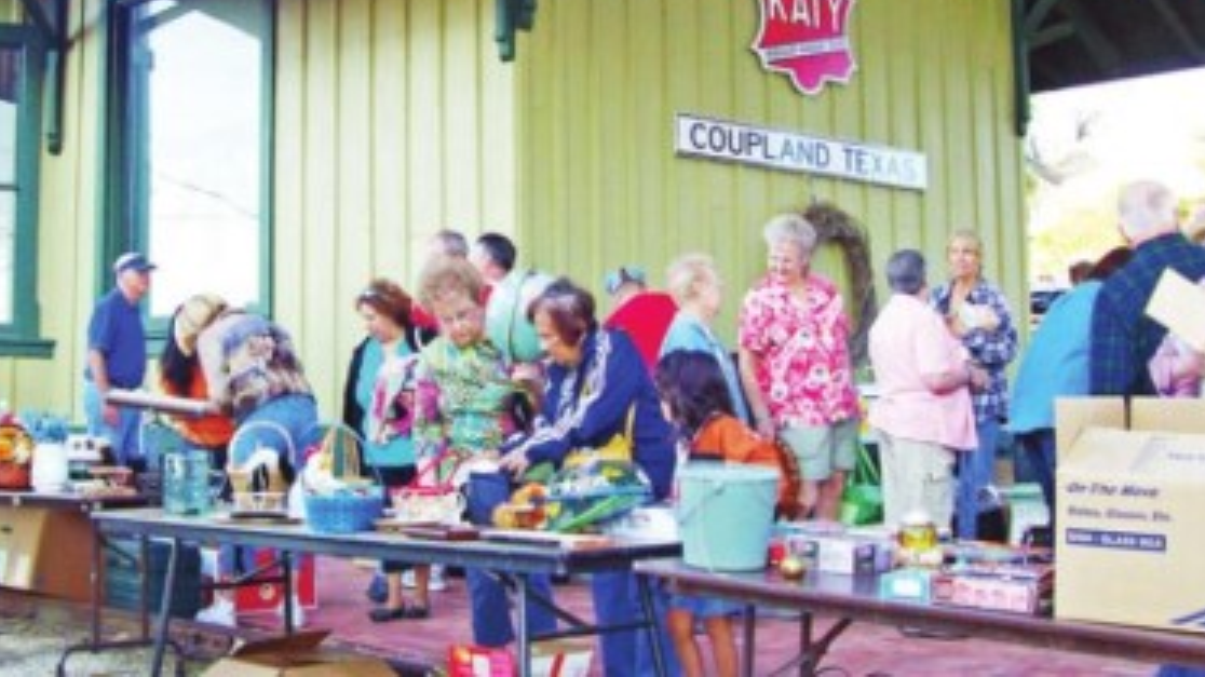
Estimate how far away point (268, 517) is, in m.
5.64
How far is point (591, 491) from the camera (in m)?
4.64
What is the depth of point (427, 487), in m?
5.13
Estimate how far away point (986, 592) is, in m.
3.48
